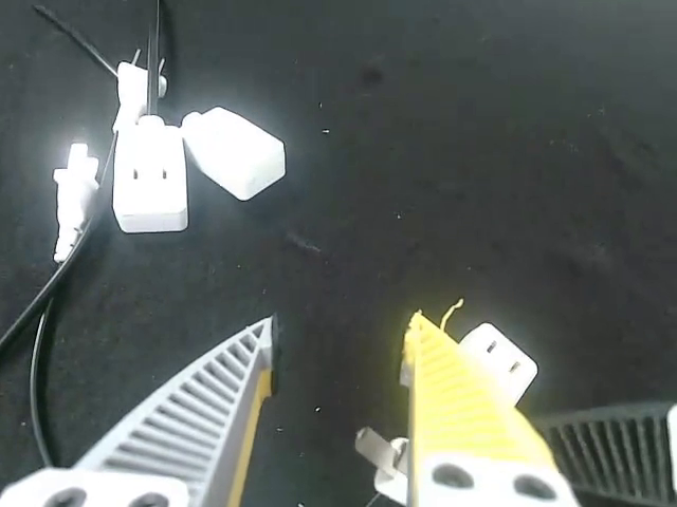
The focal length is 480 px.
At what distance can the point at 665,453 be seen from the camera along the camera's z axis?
0.102m

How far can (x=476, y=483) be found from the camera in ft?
0.233

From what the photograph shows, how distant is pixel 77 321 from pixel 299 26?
238 millimetres

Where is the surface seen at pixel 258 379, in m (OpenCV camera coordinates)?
(-0.015, 0.030, 0.110)

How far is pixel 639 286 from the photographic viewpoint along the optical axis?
0.260 metres

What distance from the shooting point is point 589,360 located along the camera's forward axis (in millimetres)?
231

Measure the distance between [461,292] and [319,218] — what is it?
81 mm

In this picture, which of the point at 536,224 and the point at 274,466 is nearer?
the point at 274,466

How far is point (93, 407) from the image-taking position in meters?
0.185

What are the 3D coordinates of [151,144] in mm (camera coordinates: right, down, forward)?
(-83, -49, 229)

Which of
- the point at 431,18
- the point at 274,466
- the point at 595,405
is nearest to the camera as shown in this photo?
the point at 274,466

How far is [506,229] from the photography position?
0.266 m

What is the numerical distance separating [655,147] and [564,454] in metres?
0.289

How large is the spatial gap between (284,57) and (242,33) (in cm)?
3.3

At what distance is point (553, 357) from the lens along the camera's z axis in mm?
229

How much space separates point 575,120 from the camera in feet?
1.066

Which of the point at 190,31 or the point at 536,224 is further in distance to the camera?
the point at 190,31

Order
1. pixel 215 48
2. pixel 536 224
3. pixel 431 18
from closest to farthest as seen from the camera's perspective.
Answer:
pixel 536 224 → pixel 215 48 → pixel 431 18

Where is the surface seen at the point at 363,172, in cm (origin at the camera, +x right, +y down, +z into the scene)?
(2.1, -4.2, 27.0)

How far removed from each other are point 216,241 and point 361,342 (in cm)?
8.4

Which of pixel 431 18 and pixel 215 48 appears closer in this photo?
pixel 215 48

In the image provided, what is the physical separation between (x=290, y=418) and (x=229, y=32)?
0.246m

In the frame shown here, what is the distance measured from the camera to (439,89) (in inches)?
12.54
